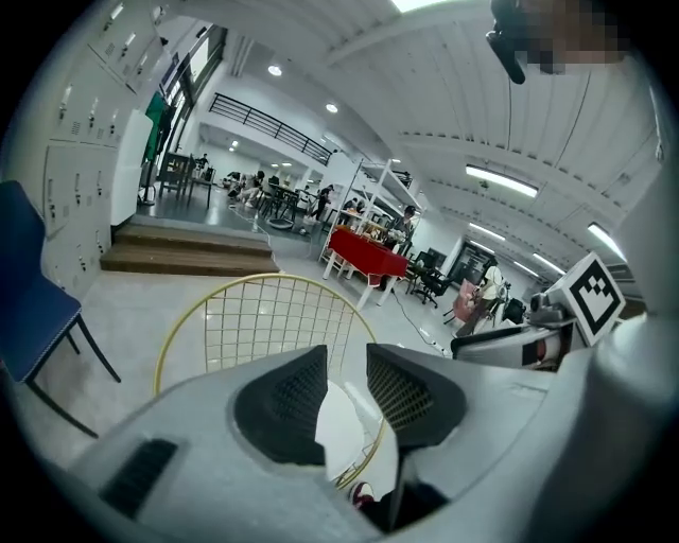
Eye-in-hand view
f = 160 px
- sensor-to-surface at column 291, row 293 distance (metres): 1.59
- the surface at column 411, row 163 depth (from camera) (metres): 3.03
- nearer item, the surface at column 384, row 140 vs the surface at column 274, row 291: surface at column 274, row 291
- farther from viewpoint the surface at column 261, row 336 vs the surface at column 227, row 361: surface at column 261, row 336
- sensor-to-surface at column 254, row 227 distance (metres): 2.14
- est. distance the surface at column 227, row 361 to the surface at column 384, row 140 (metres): 3.61
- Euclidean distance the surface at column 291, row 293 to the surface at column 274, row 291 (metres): 0.17
